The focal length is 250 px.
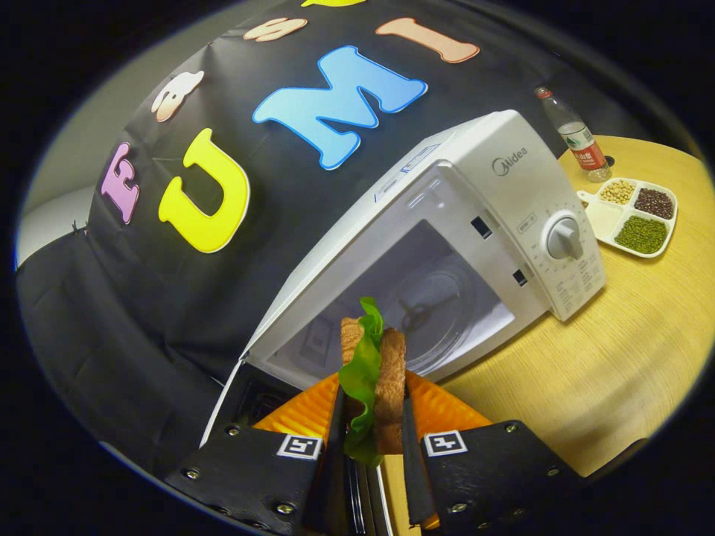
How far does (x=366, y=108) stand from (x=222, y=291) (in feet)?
2.114

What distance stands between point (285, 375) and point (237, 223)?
1.396 feet

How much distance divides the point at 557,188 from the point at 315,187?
458 mm

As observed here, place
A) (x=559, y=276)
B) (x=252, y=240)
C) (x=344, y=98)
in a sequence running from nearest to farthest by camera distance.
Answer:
(x=559, y=276) < (x=344, y=98) < (x=252, y=240)

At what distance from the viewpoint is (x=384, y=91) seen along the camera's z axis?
15.46 inches

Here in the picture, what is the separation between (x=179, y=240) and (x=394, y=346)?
70.0cm

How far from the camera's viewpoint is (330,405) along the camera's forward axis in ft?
0.308

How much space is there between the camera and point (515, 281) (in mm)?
193

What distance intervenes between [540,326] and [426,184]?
0.236 meters

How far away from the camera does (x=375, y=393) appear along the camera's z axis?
103 millimetres

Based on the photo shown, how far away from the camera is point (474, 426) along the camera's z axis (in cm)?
6.7

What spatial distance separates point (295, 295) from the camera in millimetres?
209

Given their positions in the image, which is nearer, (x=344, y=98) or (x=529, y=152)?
(x=529, y=152)

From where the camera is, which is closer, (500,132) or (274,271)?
(500,132)

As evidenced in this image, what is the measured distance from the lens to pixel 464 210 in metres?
0.163

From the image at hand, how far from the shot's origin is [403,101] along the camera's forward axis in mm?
400

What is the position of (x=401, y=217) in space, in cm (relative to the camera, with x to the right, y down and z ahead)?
(3.3, -4.3, 17.1)

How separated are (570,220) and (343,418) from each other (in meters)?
0.218

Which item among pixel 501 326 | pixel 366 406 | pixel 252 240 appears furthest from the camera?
pixel 252 240

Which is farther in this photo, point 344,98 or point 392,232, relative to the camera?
point 344,98

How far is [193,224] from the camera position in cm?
52.8

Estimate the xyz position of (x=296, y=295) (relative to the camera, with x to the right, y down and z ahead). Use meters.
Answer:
(-0.054, 0.028, 0.206)

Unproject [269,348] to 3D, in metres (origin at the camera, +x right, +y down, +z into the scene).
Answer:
(-0.100, 0.102, 0.244)
